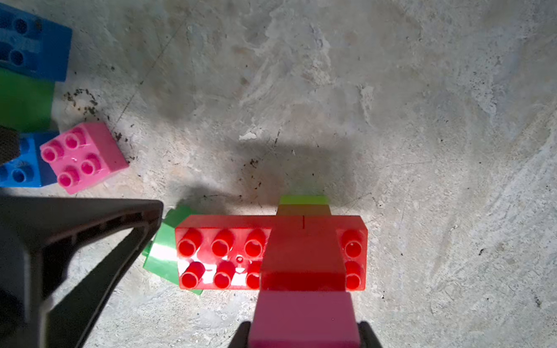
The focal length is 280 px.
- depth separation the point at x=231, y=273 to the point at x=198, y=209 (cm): 6.2
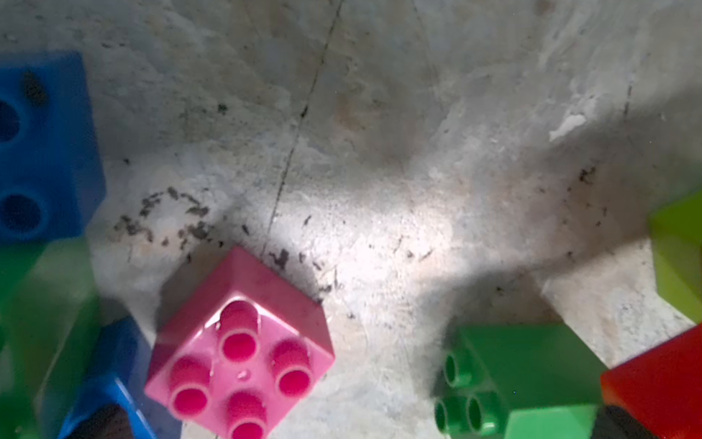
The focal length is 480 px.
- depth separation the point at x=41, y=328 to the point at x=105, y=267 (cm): 3.1
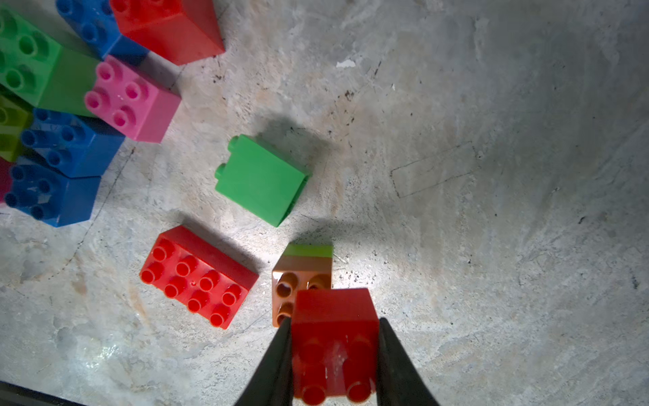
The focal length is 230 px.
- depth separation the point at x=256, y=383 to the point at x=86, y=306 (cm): 10.3
